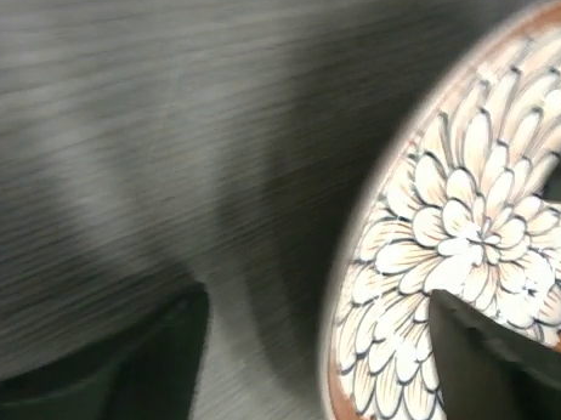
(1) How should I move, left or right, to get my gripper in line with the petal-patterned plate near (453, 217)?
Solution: right
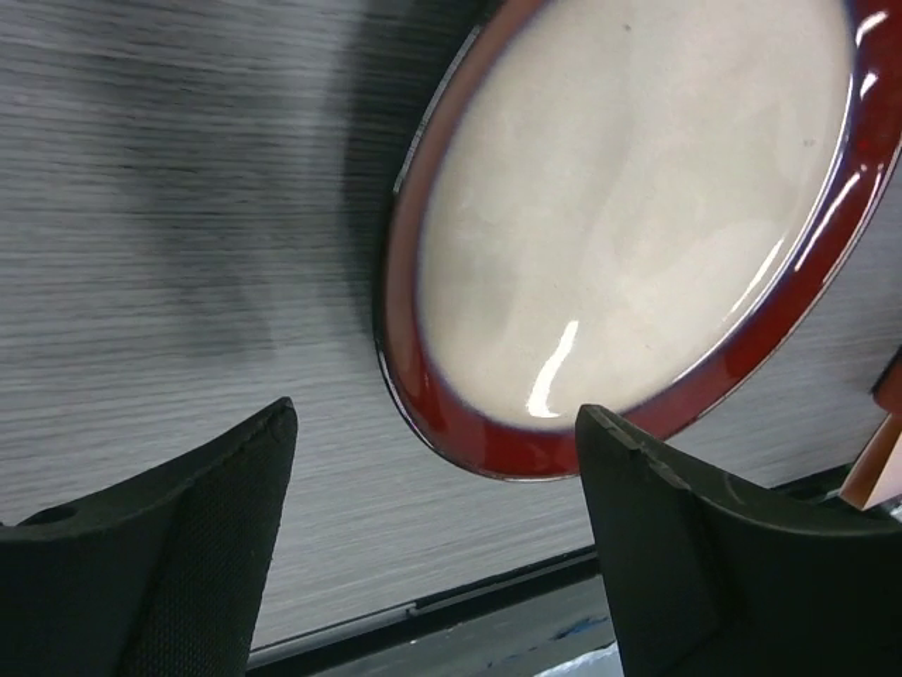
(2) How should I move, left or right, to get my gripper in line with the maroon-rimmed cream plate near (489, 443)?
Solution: right
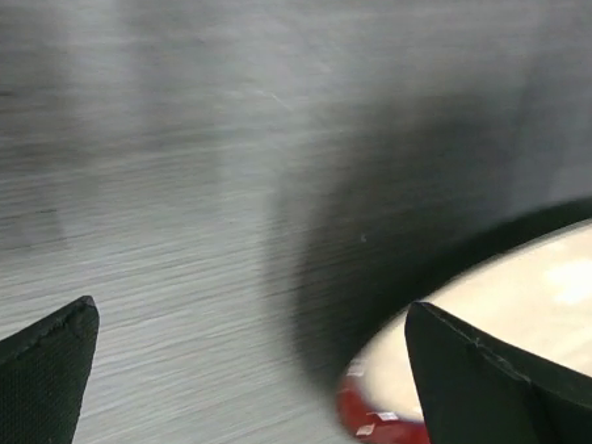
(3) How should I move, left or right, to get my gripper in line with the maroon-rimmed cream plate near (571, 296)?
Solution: right
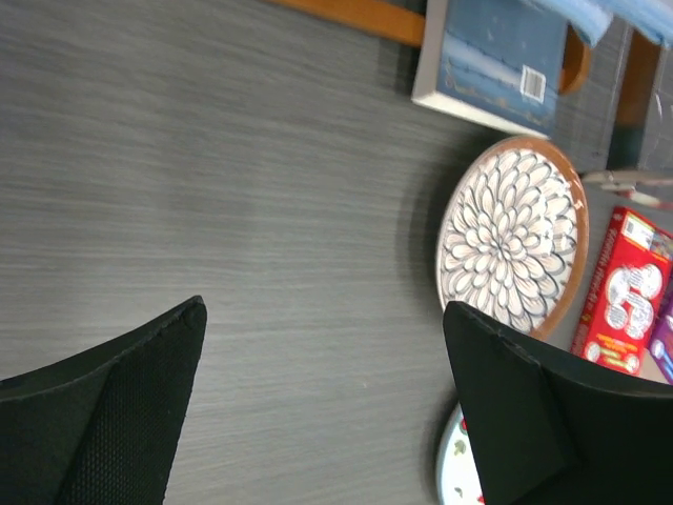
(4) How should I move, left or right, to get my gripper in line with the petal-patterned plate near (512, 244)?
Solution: right
